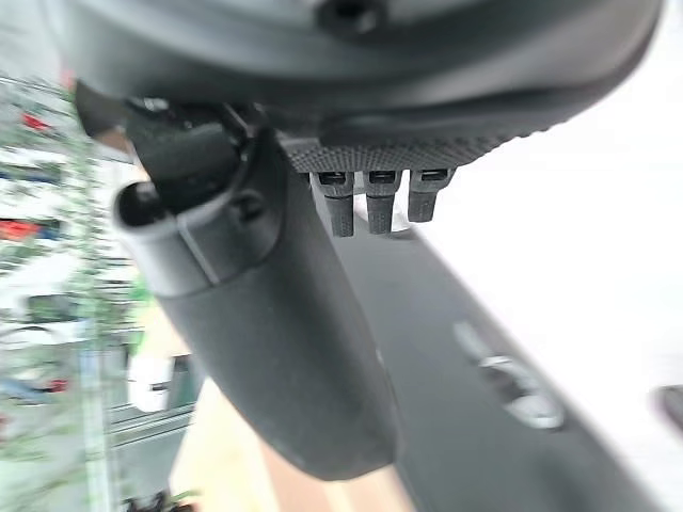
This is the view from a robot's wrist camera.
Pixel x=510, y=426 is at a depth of 44.6 cm.
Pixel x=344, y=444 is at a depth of 8.1 cm.
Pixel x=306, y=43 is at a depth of 4.4 cm.
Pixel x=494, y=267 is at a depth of 66.8 cm.
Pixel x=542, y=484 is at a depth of 39.6 cm.
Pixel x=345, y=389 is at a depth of 7.7 cm.
